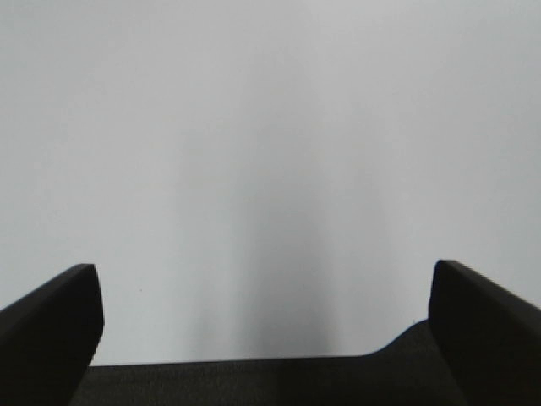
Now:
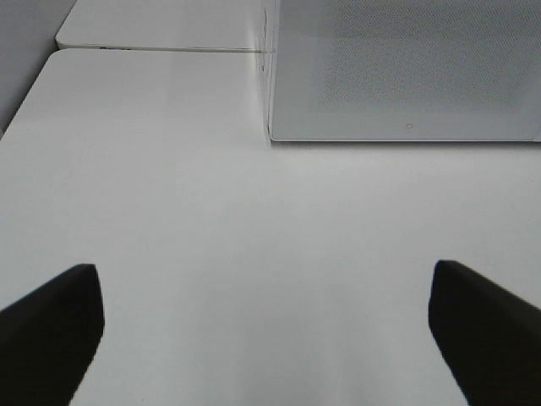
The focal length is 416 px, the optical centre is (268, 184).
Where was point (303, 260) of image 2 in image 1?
[316, 137]
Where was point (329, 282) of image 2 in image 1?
[345, 164]
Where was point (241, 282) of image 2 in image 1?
[242, 163]
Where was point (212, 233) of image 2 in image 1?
[206, 98]
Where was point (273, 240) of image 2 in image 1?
[281, 110]
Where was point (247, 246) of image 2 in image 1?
[249, 117]
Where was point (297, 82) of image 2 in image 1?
out of view
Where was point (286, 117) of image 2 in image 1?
out of view
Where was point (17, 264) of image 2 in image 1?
out of view
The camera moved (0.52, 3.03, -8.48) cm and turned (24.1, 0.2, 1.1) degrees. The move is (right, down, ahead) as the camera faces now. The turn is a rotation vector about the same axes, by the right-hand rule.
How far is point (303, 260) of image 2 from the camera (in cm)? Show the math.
In image 1: (316, 137)
Lens distortion: small
Without the rotation = (316, 137) rotated by (-24.1, -0.2, -1.1) degrees = (317, 315)
Shift in y = 315 - 260 = 55 px
Pixels from centre = 315 - 184 = 131 px
Depth = (focal length * move down - pixels from centre * move ahead) / shift = (416 * 3.03 - 131 * (-8.48)) / 55 = (1260.48 - (-1110.88)) / 55 = 2371.36 / 55 = 43.1 cm
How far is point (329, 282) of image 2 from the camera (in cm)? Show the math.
In image 1: (345, 164)
Lens distortion: small
Without the rotation = (345, 164) rotated by (-24.1, -0.2, -1.1) degrees = (350, 345)
Shift in y = 345 - 282 = 63 px
Pixels from centre = 345 - 184 = 161 px
Depth = (focal length * move down - pixels from centre * move ahead) / shift = (416 * 3.03 - 161 * (-8.48)) / 63 = (1260.48 - (-1365.28)) / 63 = 2625.76 / 63 = 41.7 cm
